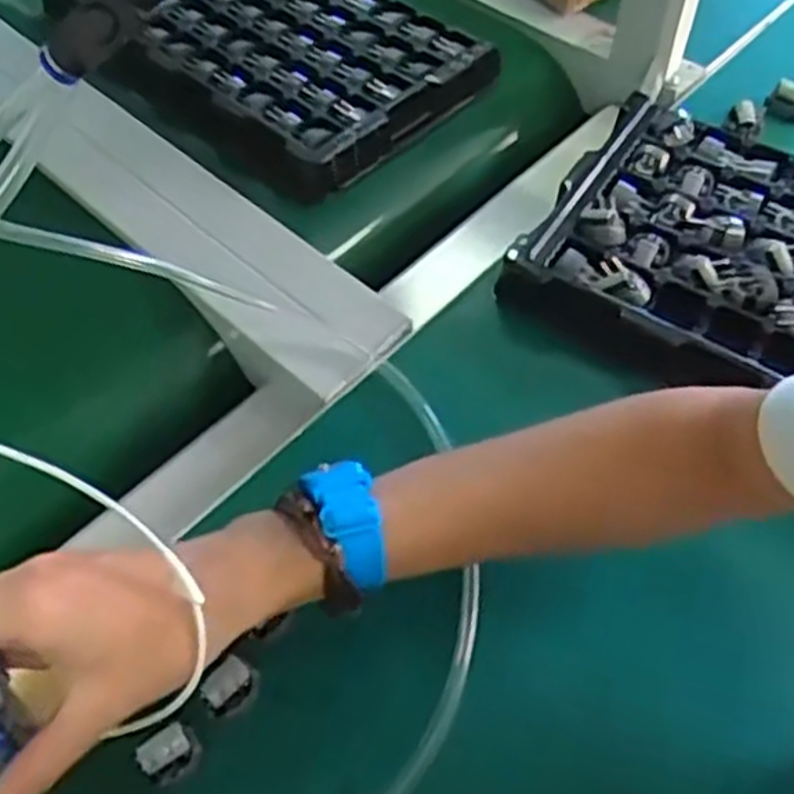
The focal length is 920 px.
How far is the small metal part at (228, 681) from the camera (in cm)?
41.8
